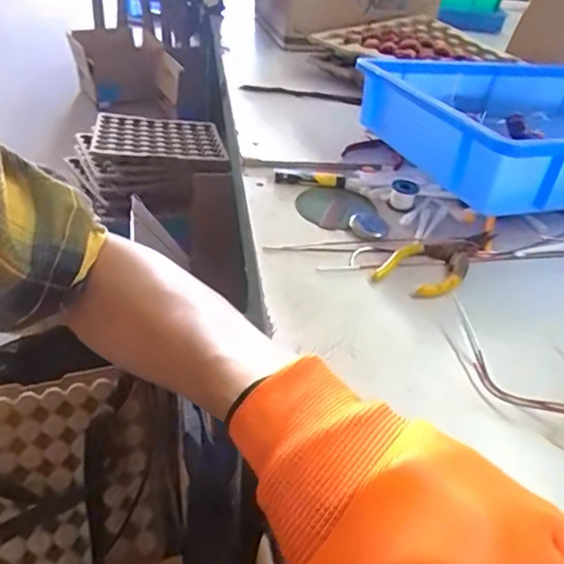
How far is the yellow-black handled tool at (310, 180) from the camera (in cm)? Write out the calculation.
Edge pixels: (274, 175), (346, 181)
Physical size across the view ≈ 7.9 cm
Size in the image = sqrt((346 - 274)^2 + (181 - 175)^2) = 72 px
Focal length ≈ 540 px
Depth = focal length * physical size / size in the image = 540 * 7.9 / 72 = 59.2 cm
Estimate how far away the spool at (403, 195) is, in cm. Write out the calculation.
Edge pixels: (407, 179), (400, 212)
Physical size across the view ≈ 3.4 cm
Size in the image = sqrt((407 - 400)^2 + (212 - 179)^2) = 34 px
Depth = focal length * physical size / size in the image = 540 * 3.4 / 34 = 54.0 cm
